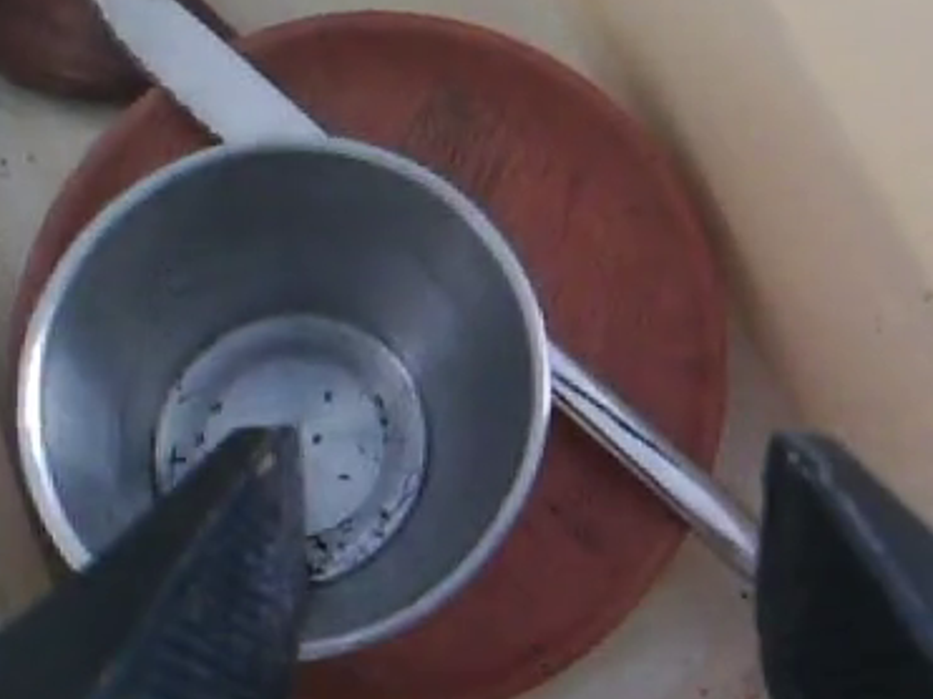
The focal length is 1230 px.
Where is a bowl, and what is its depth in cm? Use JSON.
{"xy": [313, 285], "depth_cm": 24.4}
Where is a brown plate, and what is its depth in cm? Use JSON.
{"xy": [569, 177], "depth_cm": 27.7}
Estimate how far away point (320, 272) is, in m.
0.24
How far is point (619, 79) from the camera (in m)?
0.30
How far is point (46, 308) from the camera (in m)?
0.19
